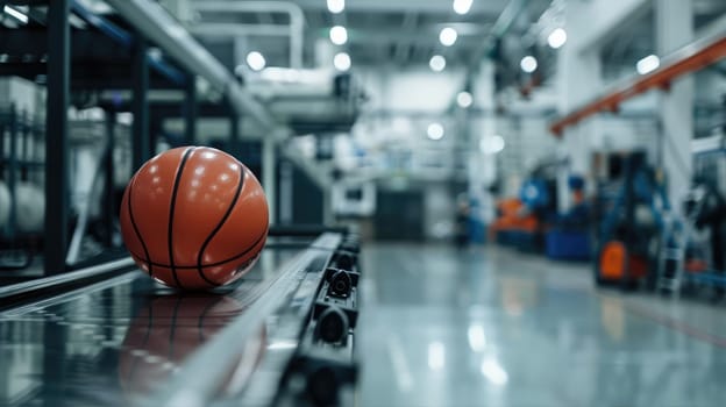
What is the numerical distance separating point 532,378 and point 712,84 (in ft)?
48.1

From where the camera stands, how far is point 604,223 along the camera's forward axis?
7.75 meters

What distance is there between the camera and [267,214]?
1726 millimetres

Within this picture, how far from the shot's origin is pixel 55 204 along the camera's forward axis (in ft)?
6.98

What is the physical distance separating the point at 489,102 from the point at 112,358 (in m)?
18.3

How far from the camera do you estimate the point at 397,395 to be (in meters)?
3.22

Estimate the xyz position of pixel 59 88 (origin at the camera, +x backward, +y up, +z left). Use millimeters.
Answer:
(-2113, 460, 1217)

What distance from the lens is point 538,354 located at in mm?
4062

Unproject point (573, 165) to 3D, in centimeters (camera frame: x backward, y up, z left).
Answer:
(-1154, 83, -460)

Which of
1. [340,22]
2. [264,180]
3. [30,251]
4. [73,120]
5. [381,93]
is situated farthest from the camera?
[381,93]

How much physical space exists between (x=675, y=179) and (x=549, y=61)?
6805mm

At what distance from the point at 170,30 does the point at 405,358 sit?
110 inches

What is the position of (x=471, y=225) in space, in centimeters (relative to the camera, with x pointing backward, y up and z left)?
(-1930, -79, -399)

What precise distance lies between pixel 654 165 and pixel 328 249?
6726mm

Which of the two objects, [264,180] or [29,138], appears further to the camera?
[264,180]

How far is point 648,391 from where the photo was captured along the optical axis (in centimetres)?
325

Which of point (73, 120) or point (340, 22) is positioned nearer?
point (73, 120)

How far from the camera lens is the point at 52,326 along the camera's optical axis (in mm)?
1356

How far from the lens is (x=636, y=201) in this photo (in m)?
7.52

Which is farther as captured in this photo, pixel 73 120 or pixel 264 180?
pixel 264 180

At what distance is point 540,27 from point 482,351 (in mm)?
7961

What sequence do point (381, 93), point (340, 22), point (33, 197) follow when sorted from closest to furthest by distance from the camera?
point (33, 197) → point (340, 22) → point (381, 93)

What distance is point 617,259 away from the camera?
24.3 feet
